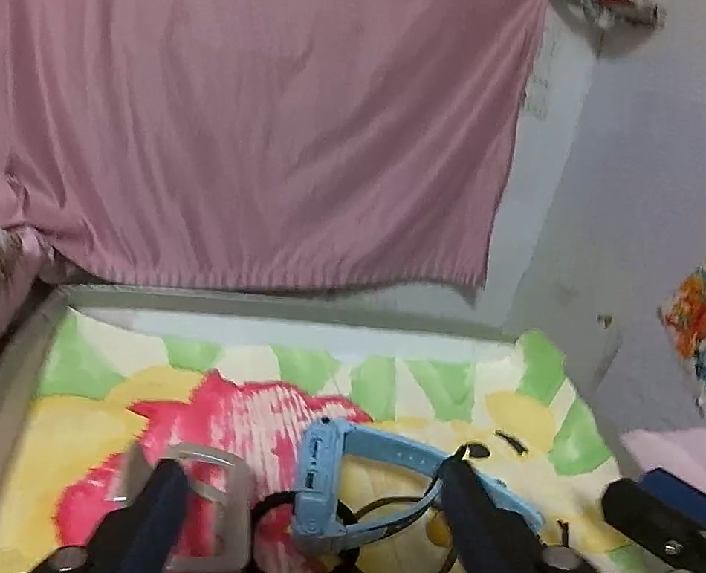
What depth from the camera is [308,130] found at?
41.65 inches

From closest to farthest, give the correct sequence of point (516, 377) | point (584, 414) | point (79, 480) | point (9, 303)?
1. point (79, 480)
2. point (584, 414)
3. point (516, 377)
4. point (9, 303)

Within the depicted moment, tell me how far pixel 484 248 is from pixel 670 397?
657 millimetres

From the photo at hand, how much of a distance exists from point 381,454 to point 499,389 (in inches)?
6.45

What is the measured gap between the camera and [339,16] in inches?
36.84

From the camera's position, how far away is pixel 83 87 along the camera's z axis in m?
0.877

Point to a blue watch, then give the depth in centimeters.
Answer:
[322, 487], 15.7 centimeters

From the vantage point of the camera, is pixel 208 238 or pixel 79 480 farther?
pixel 208 238

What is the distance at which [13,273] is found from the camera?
2.430ft

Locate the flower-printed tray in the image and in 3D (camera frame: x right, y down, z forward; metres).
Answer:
(293, 324), at (-0.040, 0.025, 0.305)

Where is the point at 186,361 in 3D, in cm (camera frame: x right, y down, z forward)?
(-10.2, 4.5, 26.5)

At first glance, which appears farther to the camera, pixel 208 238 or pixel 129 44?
pixel 208 238

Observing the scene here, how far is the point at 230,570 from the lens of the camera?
12.6 cm

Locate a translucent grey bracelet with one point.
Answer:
[211,525]

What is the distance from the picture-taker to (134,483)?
0.132 meters

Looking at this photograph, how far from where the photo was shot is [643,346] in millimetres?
932

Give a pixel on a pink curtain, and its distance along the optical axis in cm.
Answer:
(174, 56), 91.1 cm

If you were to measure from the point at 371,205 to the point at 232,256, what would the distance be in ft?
1.245

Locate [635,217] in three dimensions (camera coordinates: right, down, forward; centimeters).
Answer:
(72.0, -19.9, 100.3)

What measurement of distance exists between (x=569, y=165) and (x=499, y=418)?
1193mm

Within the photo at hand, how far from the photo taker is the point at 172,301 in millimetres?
279
